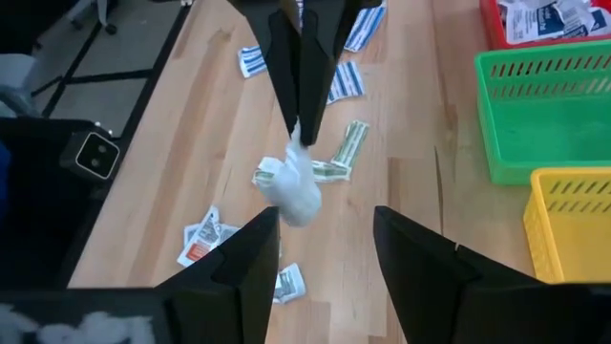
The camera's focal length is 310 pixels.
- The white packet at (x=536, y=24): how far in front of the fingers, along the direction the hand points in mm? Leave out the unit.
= 207
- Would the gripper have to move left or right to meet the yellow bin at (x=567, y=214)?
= right
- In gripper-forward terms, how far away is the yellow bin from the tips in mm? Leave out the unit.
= 116
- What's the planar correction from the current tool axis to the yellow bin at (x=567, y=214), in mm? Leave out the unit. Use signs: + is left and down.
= -193, 60
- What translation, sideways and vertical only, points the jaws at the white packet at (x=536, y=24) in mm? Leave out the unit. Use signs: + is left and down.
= -196, -81
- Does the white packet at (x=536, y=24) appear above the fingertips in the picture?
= yes
